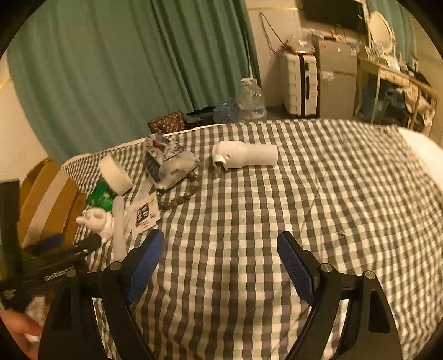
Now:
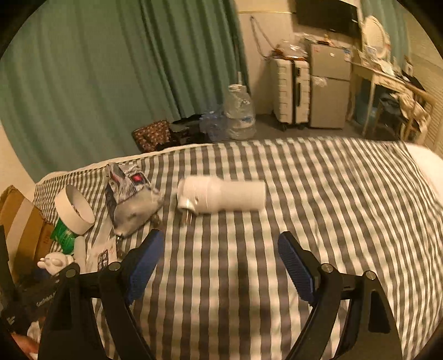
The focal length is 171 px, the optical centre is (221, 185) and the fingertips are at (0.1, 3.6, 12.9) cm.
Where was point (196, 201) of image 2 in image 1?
[227, 157]
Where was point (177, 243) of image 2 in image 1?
[211, 190]
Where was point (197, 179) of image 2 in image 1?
[227, 142]
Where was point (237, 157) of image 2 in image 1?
[255, 131]
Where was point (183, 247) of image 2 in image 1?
[217, 191]
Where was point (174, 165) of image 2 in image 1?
[205, 138]
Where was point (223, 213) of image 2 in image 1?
[246, 168]
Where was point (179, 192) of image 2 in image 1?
[214, 152]
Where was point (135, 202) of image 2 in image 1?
[178, 160]
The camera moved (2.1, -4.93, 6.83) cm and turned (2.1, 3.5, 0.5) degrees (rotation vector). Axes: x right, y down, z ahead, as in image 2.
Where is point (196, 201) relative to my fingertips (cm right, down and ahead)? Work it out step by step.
In image 1: (227, 157)
Lens distortion: small
Corrected for the turn = (227, 157) rotated by (-2.1, -3.5, -0.5) degrees = (216, 163)
Shift in y = 163 - 201 = -38 px
Pixels from centre = 163 - 185 = -22 px
Depth = (focal length * move down - pixels from centre * move ahead) / shift = (171 * (-4.93) - (-22) * 6.83) / (-38) = (-843.03 - (-150.26)) / (-38) = -692.77 / (-38) = 18.2 cm
Right of the camera = (x - centre x) * depth / focal length = (196 - 221) * 18.2 / 171 = -2.7 cm
Down from the camera = (y - centre y) * depth / focal length = (201 - 185) * 18.2 / 171 = 1.7 cm
From the fingertips = (right, down, depth) - fingertips = (-2.7, 1.7, 18.2) - (0.1, 3.6, 12.9) = (-2.8, -1.9, 5.3) cm
If I closed now, would that point be between the fingertips? no
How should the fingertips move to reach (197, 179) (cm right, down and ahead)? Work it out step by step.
In image 1: (227, 142)
Lens distortion: small
Corrected for the turn = (227, 142) rotated by (-2.1, -3.5, -0.5) degrees = (216, 149)
Shift in y = 149 - 179 = -30 px
Pixels from centre = 149 - 185 = -36 px
Depth = (focal length * move down - pixels from centre * move ahead) / shift = (171 * (-4.93) - (-36) * 6.83) / (-30) = (-843.03 - (-245.88)) / (-30) = -597.15 / (-30) = 19.9 cm
Right of the camera = (x - centre x) * depth / focal length = (197 - 221) * 19.9 / 171 = -2.8 cm
Down from the camera = (y - centre y) * depth / focal length = (179 - 185) * 19.9 / 171 = -0.7 cm
From the fingertips = (right, down, depth) - fingertips = (-2.8, -0.7, 19.9) - (0.1, 3.6, 12.9) = (-2.9, -4.3, 7.0) cm
If I closed now, would that point be between the fingertips? no
